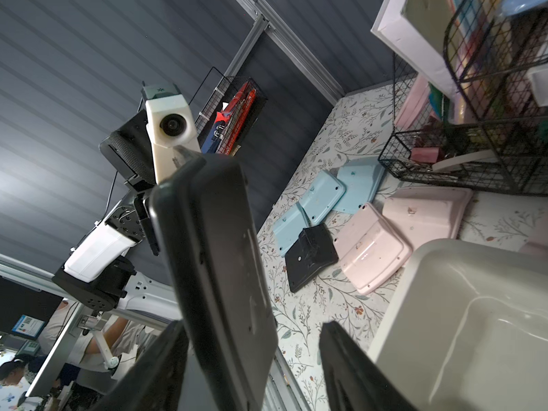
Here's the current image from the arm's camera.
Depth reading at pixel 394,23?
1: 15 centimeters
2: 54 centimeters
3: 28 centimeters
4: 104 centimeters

3

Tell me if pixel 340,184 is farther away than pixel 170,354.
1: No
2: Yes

2

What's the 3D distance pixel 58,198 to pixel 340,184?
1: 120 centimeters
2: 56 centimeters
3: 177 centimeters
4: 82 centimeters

4

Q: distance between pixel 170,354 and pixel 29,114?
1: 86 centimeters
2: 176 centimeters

1

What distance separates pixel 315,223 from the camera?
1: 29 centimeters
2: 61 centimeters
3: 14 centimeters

2

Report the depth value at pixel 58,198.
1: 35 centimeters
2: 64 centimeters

2

